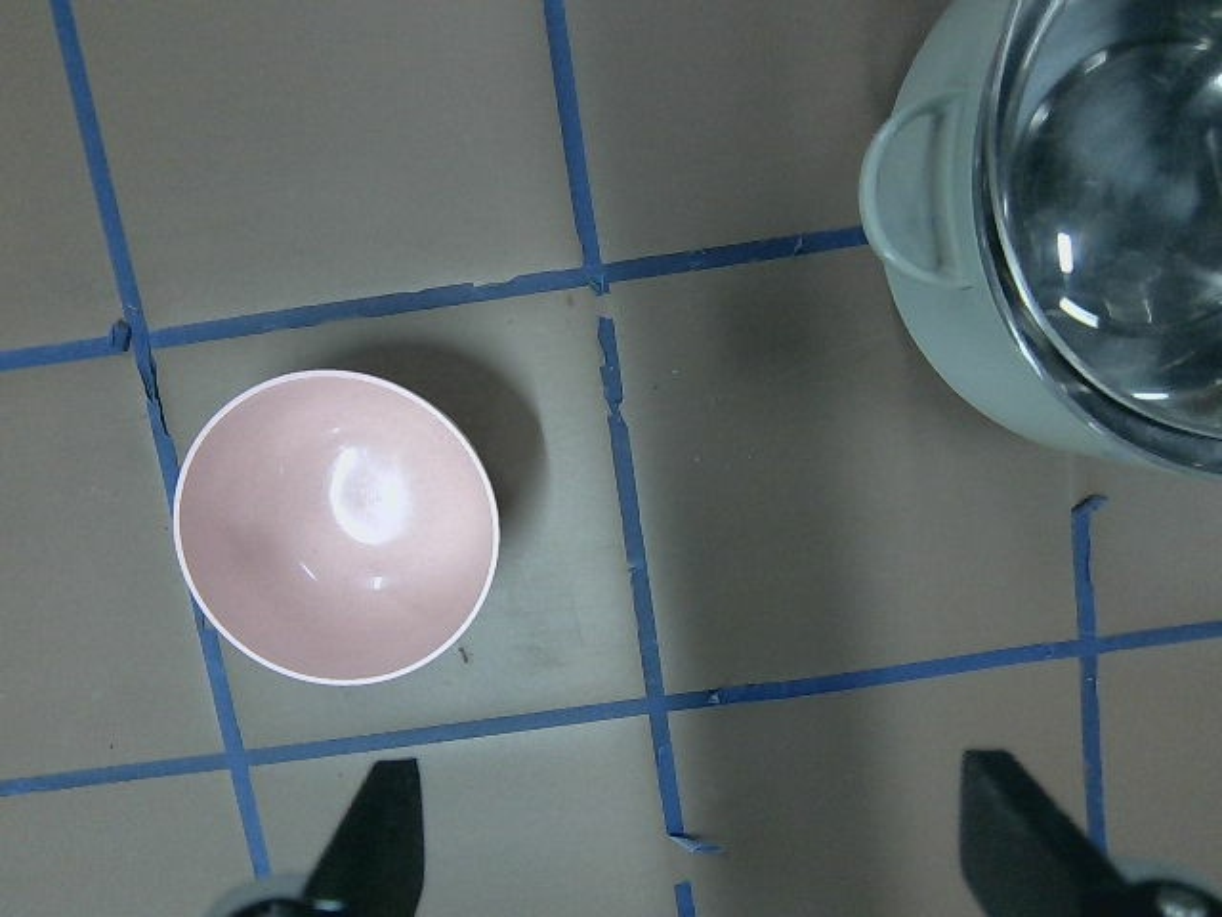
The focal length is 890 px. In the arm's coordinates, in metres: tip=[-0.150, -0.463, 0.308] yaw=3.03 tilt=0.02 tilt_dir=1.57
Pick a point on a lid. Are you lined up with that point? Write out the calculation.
Lid: pixel (1104, 132)
Where the gripper would land: (642, 491)
Error right in the picture ≈ 0.207 m
Error up in the picture ≈ 0.168 m
Picture right, in the arm's axes = (cos(yaw), sin(yaw)) = (cos(3.03), sin(3.03)) = (-0.994, 0.111)
Picture up, in the arm's axes = (-sin(yaw), cos(yaw)) = (-0.111, -0.994)
Move = error right × picture right + error up × picture up = 0.207 × (-0.994, 0.111) + 0.168 × (-0.111, -0.994) = (-0.224, -0.144) m
Target = tip + move = (-0.150, -0.463) + (-0.224, -0.144) = (-0.374, -0.607) m
Distance to move = √((-0.224)² + (-0.144)²) = 0.266 m
Lined up (within 0.02 m)? 0.266 ≥ 0.02, so no
